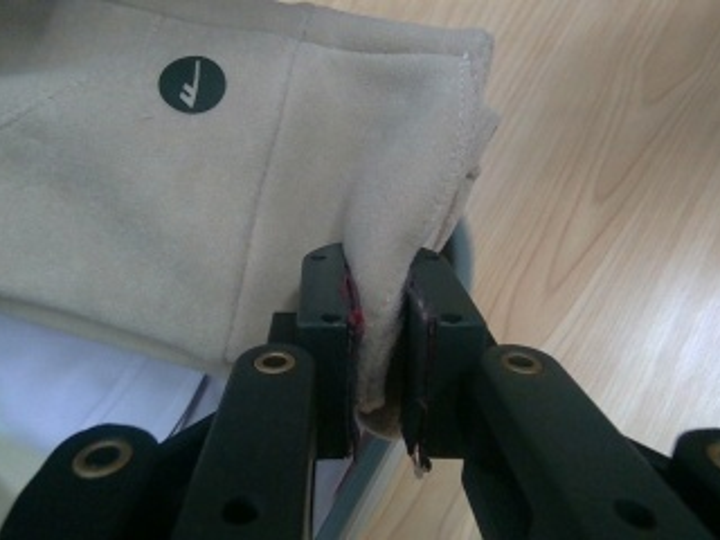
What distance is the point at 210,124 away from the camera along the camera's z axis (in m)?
0.13

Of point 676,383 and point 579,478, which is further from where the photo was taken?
point 676,383

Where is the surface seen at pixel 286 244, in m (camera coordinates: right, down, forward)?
(-0.017, -0.006, 0.114)

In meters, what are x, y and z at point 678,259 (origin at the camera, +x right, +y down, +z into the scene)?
(0.129, -0.004, 0.208)

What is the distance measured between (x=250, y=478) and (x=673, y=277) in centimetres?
20.7

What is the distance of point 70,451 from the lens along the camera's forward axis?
0.182 ft

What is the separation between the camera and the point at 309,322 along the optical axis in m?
0.08

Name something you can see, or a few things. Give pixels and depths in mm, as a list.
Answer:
- round dark logo (192, 86): 136 mm

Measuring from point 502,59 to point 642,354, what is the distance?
163 millimetres

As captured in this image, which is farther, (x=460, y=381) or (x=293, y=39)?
(x=293, y=39)

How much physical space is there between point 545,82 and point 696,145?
0.07 meters

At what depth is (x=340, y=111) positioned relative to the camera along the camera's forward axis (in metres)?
0.13

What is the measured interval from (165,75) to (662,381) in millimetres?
204

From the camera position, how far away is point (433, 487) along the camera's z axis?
0.620 ft

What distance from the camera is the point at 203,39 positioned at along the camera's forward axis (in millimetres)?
142

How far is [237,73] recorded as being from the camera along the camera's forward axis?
136mm

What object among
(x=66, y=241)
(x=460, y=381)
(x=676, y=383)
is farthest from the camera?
(x=676, y=383)

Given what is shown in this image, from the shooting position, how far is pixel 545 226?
224mm
